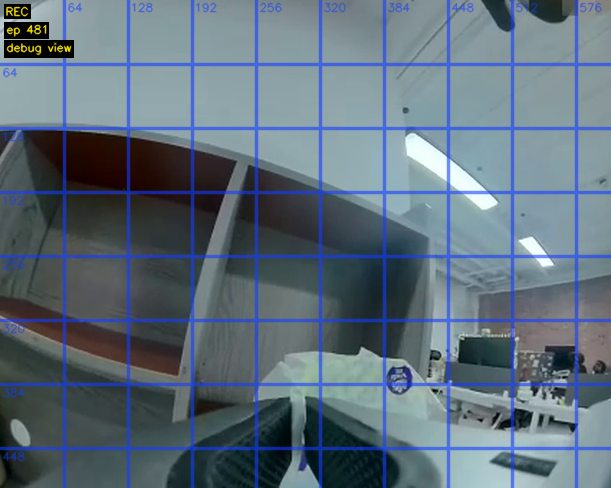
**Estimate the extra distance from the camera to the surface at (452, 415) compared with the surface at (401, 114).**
103 cm

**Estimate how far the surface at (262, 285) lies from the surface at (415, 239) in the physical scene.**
23 cm

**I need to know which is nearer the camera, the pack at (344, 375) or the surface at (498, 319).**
the pack at (344, 375)

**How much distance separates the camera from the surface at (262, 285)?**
31 cm

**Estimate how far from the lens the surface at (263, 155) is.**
41 cm

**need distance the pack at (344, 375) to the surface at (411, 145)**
175 cm

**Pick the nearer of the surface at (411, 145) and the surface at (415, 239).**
the surface at (415, 239)

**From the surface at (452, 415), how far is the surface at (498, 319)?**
317 cm

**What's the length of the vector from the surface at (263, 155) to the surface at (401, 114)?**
53 cm

